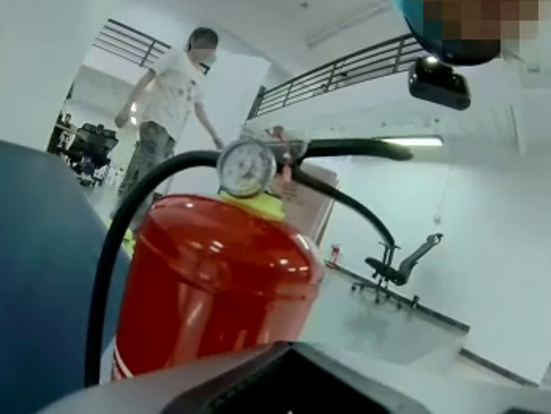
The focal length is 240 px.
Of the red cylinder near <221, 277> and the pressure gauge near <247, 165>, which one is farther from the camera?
the pressure gauge
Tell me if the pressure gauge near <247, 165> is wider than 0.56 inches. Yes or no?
yes
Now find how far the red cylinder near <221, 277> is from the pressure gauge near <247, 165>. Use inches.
approx. 2.6 inches
